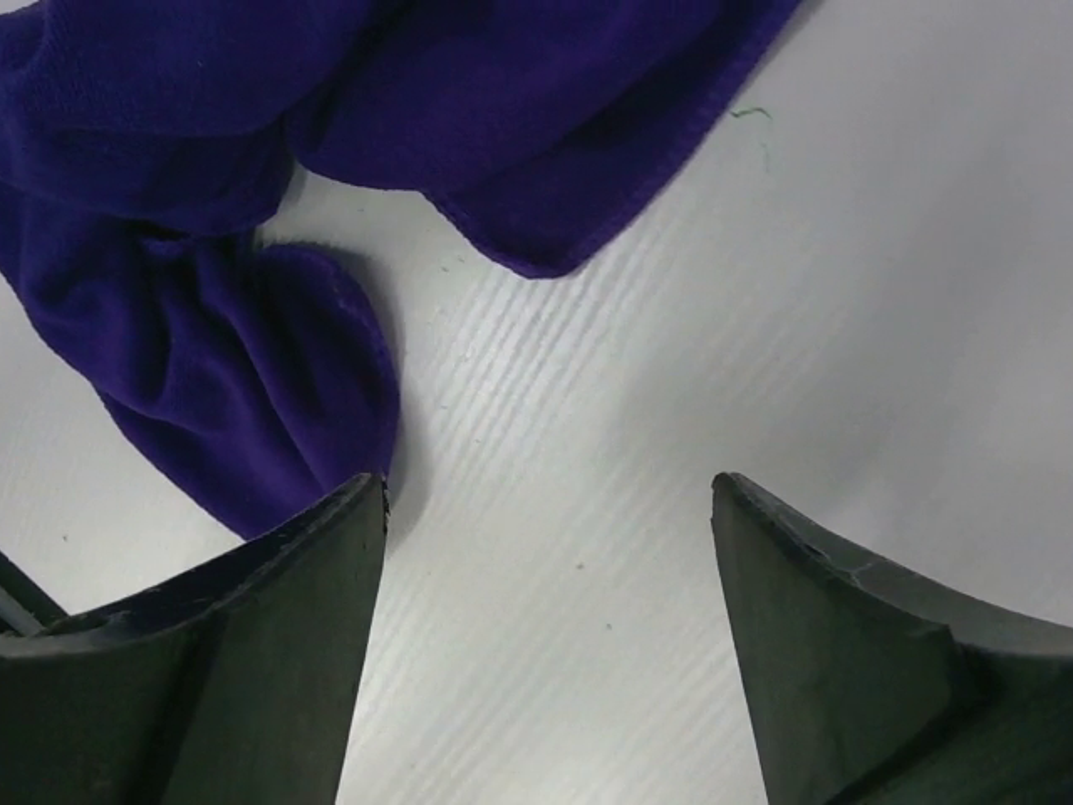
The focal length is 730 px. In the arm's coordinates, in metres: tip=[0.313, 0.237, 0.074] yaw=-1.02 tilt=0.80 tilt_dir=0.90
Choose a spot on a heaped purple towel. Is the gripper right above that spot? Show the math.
Heaped purple towel: pixel (126, 113)
Going straight down, the gripper lands at: (624, 431)
Offset right in the picture: about -0.099 m
Offset up in the picture: about 0.081 m
Picture right, in the arm's axes = (cos(yaw), sin(yaw)) = (cos(-1.02), sin(-1.02)) = (0.523, -0.852)
Picture up, in the arm's axes = (-sin(yaw), cos(yaw)) = (0.852, 0.523)
Move = offset right * picture right + offset up * picture up = -0.099 * (0.523, -0.852) + 0.081 * (0.852, 0.523) = (0.017, 0.127) m
Target = tip + move = (0.313, 0.237) + (0.017, 0.127) = (0.330, 0.364) m
Distance to move = sqrt(0.017^2 + 0.127^2) = 0.128 m
Lined up (within 0.02 m)? 0.128 >= 0.02, so no
